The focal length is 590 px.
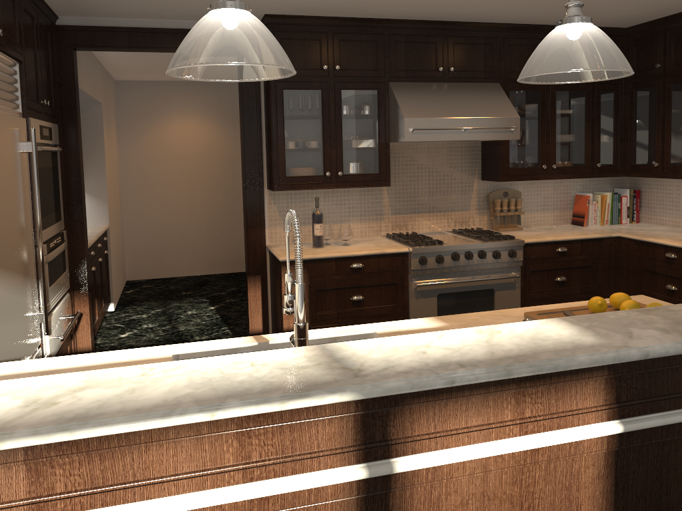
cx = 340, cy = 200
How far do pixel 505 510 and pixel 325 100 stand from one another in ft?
10.7

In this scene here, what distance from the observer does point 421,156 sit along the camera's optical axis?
4867mm

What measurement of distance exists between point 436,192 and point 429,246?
823mm

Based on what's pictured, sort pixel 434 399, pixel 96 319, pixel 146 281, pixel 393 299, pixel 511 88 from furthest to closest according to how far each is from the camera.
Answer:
pixel 146 281
pixel 96 319
pixel 511 88
pixel 393 299
pixel 434 399

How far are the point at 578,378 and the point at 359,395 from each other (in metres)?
0.58

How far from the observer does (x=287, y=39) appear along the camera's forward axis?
4216mm

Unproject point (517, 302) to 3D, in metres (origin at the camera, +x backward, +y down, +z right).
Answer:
(-4.49, 0.78, 1.35)

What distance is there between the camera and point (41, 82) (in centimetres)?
355

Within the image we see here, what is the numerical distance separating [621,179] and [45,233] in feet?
15.6

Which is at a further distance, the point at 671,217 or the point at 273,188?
the point at 671,217

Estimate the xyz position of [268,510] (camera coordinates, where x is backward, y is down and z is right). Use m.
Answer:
(-1.27, 0.67, -0.16)

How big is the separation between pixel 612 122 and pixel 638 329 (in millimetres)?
3791

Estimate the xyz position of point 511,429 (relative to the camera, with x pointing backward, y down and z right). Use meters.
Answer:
(-1.42, 0.55, 0.41)

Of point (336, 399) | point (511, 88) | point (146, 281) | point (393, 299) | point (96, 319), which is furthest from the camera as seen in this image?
point (146, 281)

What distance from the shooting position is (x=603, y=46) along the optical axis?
1597 millimetres

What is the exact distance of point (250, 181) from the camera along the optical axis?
4.50 meters

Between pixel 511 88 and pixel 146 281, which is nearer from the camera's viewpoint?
pixel 511 88

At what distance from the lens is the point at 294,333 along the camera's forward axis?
1.72m

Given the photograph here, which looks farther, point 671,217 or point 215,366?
point 671,217

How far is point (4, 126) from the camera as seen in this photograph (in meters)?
2.74

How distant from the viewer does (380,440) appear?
4.40ft

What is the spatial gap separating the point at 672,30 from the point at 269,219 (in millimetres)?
3418

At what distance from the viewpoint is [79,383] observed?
1.35 metres
